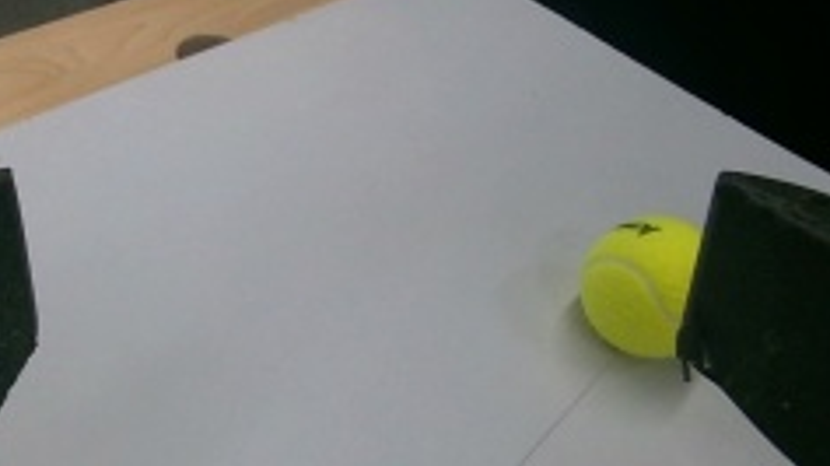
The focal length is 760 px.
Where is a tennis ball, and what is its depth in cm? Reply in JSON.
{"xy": [642, 254], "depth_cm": 33.7}
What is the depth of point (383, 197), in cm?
41.9
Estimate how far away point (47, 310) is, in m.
0.328
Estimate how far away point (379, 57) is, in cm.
51.5
